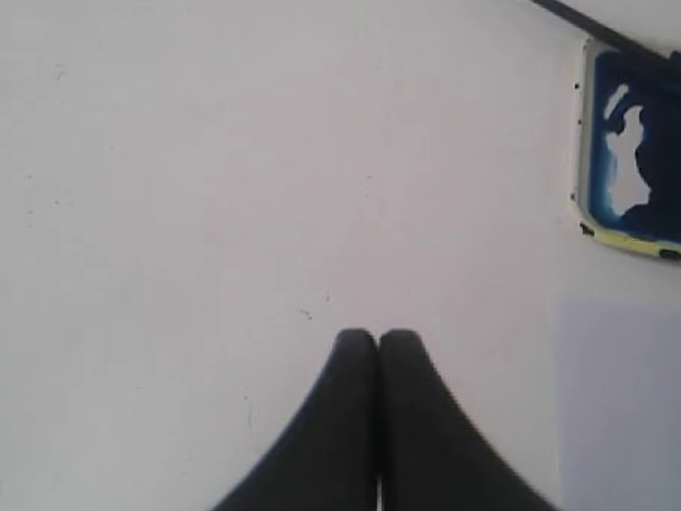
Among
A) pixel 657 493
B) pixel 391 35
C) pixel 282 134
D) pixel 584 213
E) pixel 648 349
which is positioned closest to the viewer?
pixel 657 493

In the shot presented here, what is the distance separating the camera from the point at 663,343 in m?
0.445

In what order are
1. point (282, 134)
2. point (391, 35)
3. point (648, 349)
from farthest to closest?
point (391, 35) > point (282, 134) > point (648, 349)

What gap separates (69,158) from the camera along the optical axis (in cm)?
49.9

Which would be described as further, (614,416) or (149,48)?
(149,48)

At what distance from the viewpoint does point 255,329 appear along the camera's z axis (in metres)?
0.444

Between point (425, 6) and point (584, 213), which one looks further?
point (425, 6)

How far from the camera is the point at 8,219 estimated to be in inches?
18.75

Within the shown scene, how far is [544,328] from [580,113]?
167 mm

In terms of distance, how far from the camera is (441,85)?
539 millimetres

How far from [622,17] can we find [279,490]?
23.43 inches

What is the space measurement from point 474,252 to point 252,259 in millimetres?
142

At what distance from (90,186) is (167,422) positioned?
0.168 m

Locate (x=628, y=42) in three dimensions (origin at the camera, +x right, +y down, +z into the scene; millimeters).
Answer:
(218, -161, 539)

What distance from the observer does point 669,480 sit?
0.409 meters

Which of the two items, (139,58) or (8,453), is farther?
(139,58)

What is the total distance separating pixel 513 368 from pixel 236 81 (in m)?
0.283

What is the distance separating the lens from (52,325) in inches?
17.46

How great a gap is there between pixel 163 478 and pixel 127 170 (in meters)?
0.202

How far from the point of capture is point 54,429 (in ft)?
1.366

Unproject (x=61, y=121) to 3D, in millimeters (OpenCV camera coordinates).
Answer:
(-194, -94, 515)

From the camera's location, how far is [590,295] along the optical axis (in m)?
0.459

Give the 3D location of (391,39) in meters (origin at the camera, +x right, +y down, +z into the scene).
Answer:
(0.039, -0.169, 0.560)
